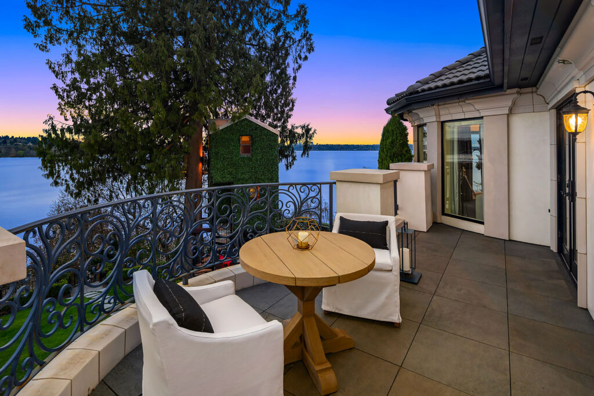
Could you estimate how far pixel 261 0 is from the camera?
12273 mm

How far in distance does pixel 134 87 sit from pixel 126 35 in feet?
7.10

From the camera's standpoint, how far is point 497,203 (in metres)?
5.23

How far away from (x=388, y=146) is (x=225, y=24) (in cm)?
831

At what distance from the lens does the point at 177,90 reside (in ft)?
34.1

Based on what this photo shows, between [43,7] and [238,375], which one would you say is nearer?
[238,375]

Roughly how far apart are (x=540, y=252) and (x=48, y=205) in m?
21.6

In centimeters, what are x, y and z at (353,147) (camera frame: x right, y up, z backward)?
(362, 323, -1889)

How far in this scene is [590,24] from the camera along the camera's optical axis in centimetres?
210

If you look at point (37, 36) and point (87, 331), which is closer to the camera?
point (87, 331)

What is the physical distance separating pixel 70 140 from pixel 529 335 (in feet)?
43.2

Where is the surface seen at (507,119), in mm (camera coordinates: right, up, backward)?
(3598, 1340, -5051)

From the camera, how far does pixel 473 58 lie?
20.9 ft

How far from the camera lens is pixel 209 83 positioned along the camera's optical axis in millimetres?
9562

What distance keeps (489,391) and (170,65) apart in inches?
404

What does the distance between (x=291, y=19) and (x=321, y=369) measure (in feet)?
47.2

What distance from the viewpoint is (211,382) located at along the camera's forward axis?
134 centimetres

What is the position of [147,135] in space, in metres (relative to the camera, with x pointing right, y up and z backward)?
(-5.02, 2.10, -9.88)

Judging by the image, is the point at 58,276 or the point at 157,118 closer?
the point at 58,276

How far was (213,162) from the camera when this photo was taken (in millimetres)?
13633

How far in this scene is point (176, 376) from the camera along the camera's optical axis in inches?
49.8

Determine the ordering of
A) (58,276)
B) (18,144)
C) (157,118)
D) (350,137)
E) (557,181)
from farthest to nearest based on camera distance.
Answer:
(350,137), (18,144), (157,118), (557,181), (58,276)

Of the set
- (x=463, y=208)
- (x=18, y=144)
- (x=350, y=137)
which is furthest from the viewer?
(x=350, y=137)
